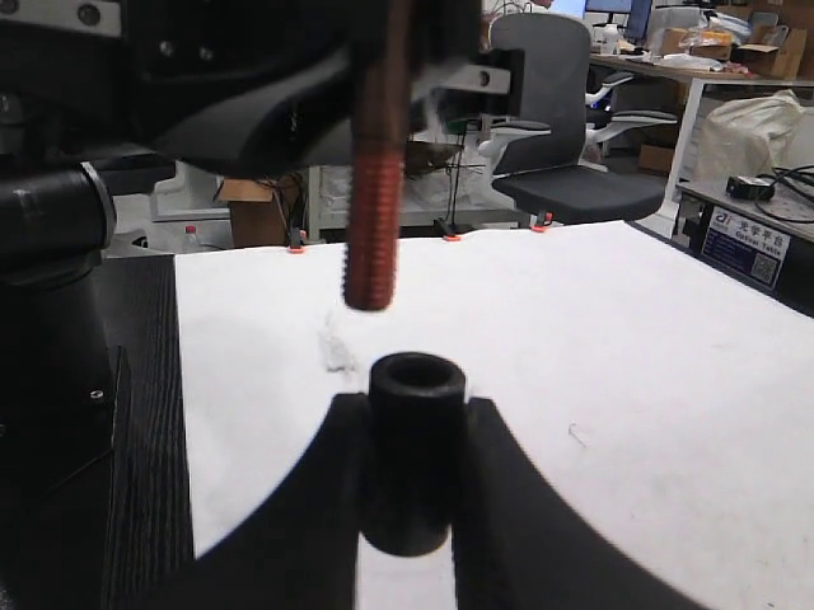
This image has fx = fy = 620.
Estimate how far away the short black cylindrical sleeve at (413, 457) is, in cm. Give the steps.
Physical size ~ 3.7 cm
Edge pixels: (405, 557), (422, 353)
Size in pixels = sqrt((422 - 405)**2 + (557 - 353)**2) = 205 px
Distance = focal length * physical size / size in pixels = 620 * 3.7 / 205 = 11.2 cm
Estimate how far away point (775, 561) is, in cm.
33.9
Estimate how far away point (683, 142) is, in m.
3.391
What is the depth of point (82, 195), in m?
0.379
